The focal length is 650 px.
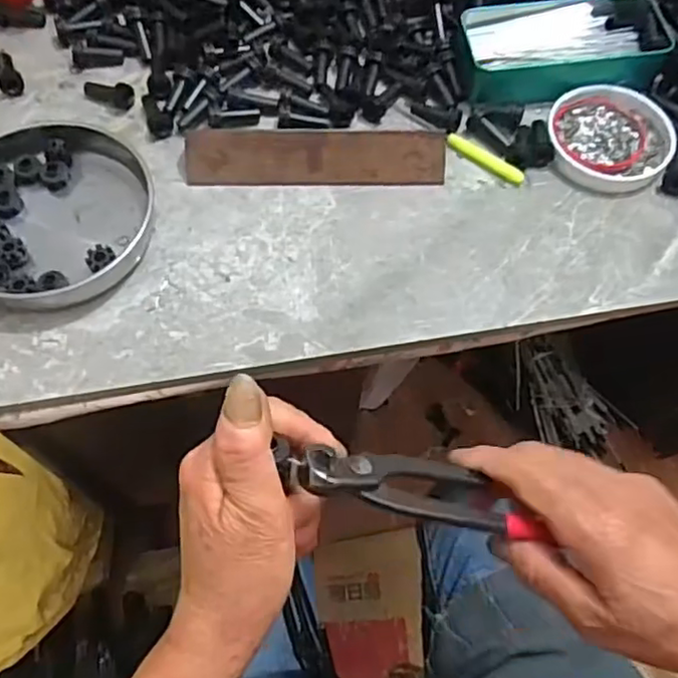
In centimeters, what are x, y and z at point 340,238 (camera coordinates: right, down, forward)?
(0.1, -6.9, 45.1)

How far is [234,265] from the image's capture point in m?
0.439

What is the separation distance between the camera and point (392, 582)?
108.6 centimetres

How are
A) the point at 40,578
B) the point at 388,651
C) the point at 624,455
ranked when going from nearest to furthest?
the point at 40,578, the point at 388,651, the point at 624,455

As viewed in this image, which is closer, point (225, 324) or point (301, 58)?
point (225, 324)

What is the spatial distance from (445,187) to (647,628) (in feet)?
1.033

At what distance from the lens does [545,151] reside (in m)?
0.486

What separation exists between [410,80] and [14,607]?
0.748 m

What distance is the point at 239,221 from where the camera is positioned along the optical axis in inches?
17.96

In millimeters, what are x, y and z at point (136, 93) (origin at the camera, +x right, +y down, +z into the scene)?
(-156, -187, 500)

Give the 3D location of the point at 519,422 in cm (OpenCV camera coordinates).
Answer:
(34.4, 15.9, 123.2)

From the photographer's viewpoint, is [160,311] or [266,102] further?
[266,102]

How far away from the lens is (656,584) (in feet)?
0.883

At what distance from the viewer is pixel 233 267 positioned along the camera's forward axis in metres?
0.438

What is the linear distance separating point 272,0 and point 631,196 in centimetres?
32.8

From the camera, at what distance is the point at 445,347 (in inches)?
17.20

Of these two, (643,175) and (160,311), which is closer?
(160,311)

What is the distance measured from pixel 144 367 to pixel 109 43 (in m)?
0.289

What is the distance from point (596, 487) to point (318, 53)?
395 mm

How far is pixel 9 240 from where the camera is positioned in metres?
0.431

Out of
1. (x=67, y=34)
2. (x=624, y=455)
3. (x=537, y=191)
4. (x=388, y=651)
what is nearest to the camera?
(x=537, y=191)

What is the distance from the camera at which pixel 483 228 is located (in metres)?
0.462

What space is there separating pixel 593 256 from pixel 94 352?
0.339m
